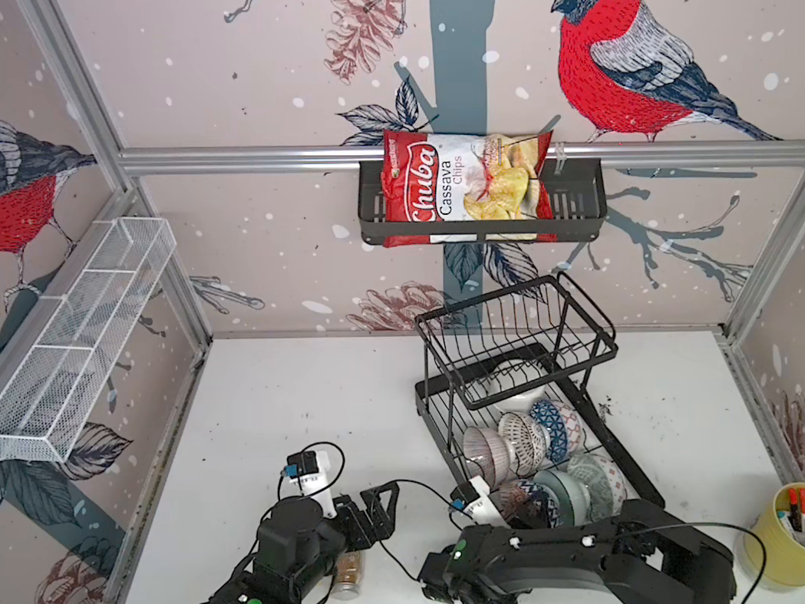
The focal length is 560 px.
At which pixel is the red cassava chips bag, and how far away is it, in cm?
(427, 176), 88.8 cm
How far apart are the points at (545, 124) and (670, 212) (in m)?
0.306
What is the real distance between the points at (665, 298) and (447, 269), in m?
0.484
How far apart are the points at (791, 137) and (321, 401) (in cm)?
97.0
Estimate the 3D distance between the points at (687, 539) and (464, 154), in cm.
64.1
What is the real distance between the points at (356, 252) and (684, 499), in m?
0.772
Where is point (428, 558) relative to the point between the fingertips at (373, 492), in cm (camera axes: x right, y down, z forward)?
8.1, 8.1, -4.8
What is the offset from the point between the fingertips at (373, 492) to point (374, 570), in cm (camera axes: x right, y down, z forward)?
-0.9, 14.2, 8.2
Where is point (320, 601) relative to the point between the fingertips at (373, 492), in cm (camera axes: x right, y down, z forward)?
-4.9, 10.7, -12.9
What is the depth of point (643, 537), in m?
0.550
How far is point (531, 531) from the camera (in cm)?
75.1
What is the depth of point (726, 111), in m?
0.917
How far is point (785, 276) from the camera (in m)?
1.116
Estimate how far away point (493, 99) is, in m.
0.909
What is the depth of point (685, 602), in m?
0.490
